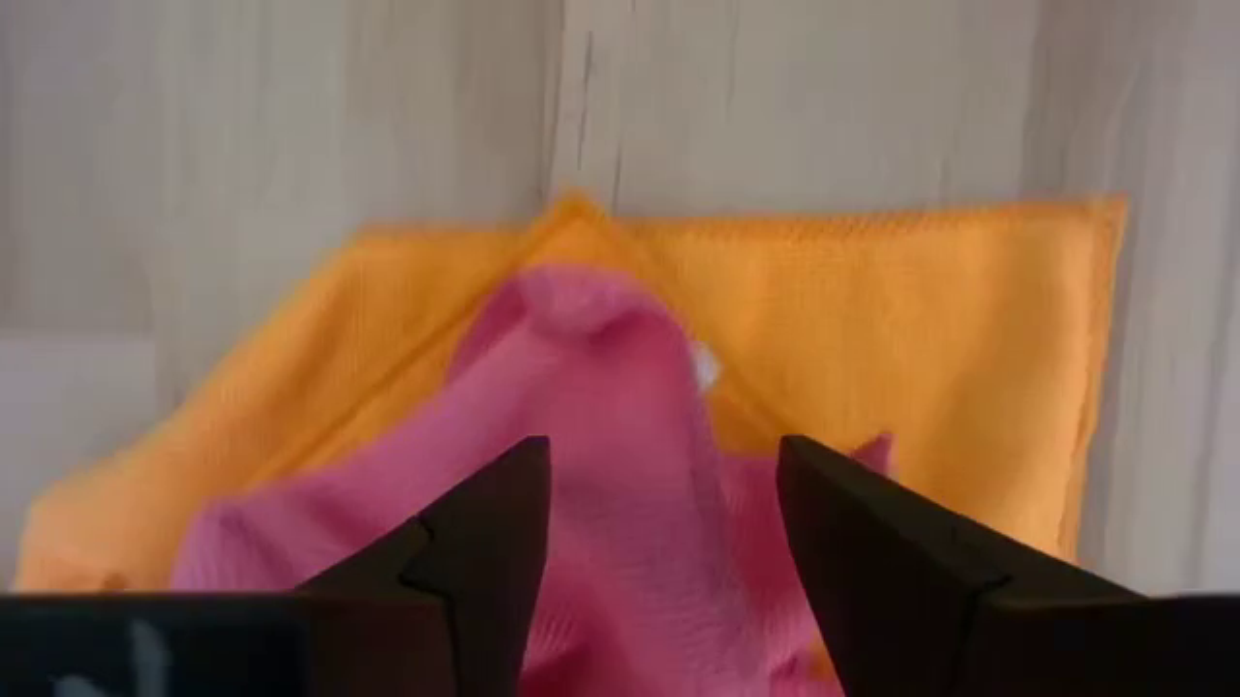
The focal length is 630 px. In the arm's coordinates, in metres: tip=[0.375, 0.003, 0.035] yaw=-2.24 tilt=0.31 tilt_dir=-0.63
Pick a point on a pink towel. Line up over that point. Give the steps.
Pink towel: pixel (580, 506)
Where the gripper would land: (677, 455)
Error right in the picture ≈ -0.016 m
Error up in the picture ≈ -0.009 m
Picture right, in the arm's axes = (cos(yaw), sin(yaw)) = (cos(-2.24), sin(-2.24)) = (-0.620, -0.784)
Picture up, in the arm's axes = (-sin(yaw), cos(yaw)) = (0.784, -0.620)
Move = error right × picture right + error up × picture up = -0.016 × (-0.620, -0.784) + (-0.009) × (0.784, -0.620) = (0.003, 0.018) m
Goal = tip + move = (0.375, 0.003) + (0.003, 0.018) = (0.378, 0.021) m
Length of the move = √(0.003² + 0.018²) = 0.018 m
Lined up to begin with (within 0.02 m)? 0.018 < 0.02, so yes
